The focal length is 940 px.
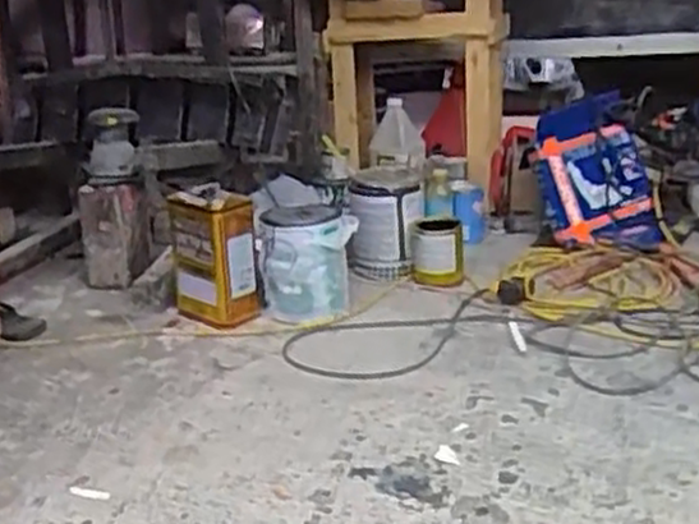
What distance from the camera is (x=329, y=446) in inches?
56.82

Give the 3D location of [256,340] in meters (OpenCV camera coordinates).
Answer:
(-0.184, 0.155, 1.852)

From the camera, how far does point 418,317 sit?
1984mm

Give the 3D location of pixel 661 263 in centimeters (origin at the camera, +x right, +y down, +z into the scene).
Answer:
(65.3, 0.4, 201.2)

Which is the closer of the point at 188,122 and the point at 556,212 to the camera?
the point at 556,212

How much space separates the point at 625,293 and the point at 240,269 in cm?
77.6

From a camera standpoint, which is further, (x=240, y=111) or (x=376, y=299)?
(x=240, y=111)

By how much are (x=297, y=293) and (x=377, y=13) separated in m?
1.02

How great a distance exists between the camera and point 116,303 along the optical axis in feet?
7.01

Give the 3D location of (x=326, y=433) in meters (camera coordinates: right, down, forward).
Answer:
(-0.036, 0.271, 1.490)

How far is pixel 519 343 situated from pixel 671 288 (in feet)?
1.20

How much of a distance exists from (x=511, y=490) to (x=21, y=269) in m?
1.64

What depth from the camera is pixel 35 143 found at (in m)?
2.60

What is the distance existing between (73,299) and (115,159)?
37.2cm

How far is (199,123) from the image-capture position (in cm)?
251.6

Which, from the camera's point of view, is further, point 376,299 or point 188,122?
point 188,122

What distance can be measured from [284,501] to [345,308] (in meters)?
0.67

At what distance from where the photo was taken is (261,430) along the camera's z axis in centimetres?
150.6

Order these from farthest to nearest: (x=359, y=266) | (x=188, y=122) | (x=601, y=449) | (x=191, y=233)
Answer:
(x=188, y=122) > (x=359, y=266) > (x=191, y=233) > (x=601, y=449)

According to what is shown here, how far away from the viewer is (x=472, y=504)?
127.4 centimetres

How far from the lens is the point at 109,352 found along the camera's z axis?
73.24 inches

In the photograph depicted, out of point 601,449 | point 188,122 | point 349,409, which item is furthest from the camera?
point 188,122

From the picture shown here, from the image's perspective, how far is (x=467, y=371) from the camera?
1661 millimetres
